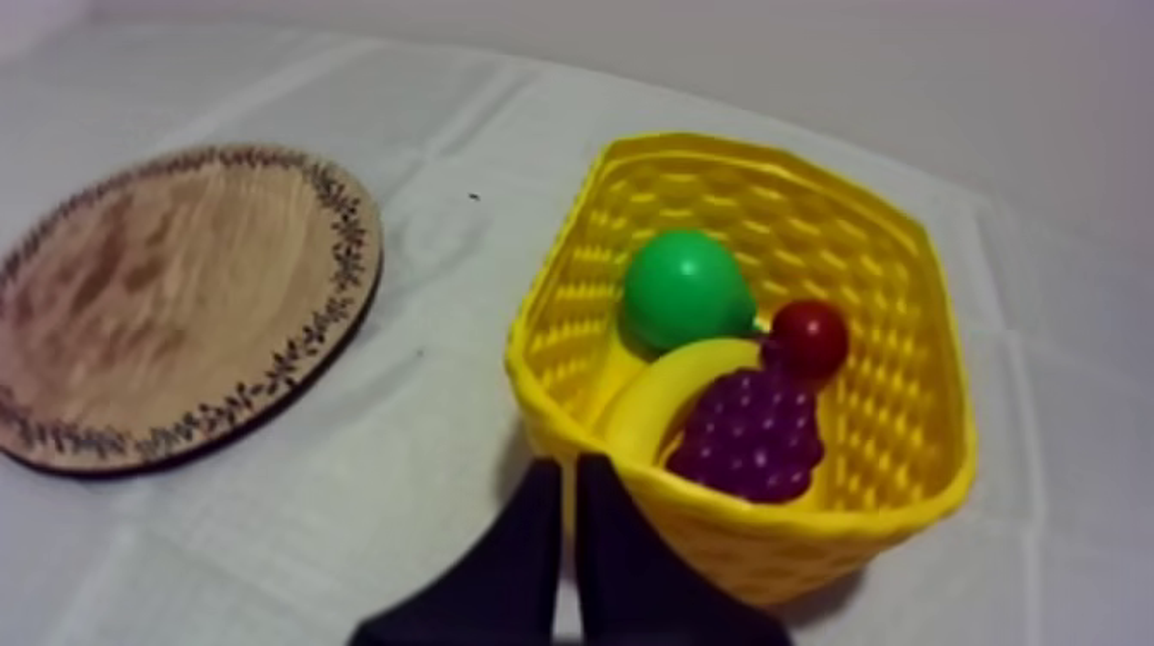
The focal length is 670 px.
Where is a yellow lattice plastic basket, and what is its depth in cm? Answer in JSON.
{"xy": [892, 292], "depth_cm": 34.0}
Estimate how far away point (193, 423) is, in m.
0.288
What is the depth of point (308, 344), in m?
0.333
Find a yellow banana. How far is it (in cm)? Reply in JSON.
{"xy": [662, 394], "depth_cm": 31.4}
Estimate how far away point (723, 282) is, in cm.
35.0
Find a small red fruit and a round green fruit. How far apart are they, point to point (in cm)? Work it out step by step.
Small red fruit: at (809, 339), depth ≈ 35.2 cm
Round green fruit: at (686, 289), depth ≈ 34.3 cm
Gap in the image plane ≈ 7.5 cm
Depth gap = 35.2 − 34.3 = 0.9 cm
Straight-line distance = √(gap in the image plane² + depth gap²) = √(7.5² + 0.9²) = 7.6 cm
